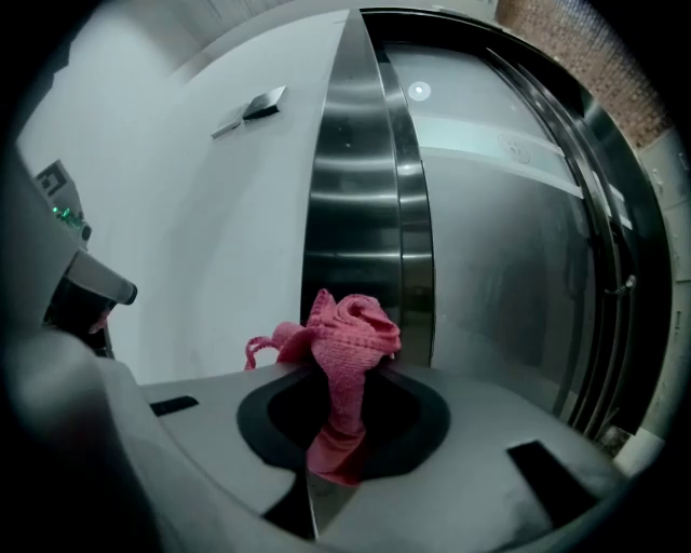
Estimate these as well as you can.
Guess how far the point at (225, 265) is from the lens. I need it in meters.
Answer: Approx. 0.192 meters.
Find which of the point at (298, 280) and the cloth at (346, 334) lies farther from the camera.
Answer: The point at (298, 280).
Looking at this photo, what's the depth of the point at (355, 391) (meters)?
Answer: Approx. 0.082 meters.
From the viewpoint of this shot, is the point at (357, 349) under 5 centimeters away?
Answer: No.
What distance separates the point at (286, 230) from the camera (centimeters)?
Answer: Approx. 18.0 centimeters.
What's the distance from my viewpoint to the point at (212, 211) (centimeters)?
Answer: Approx. 21.2 centimeters.
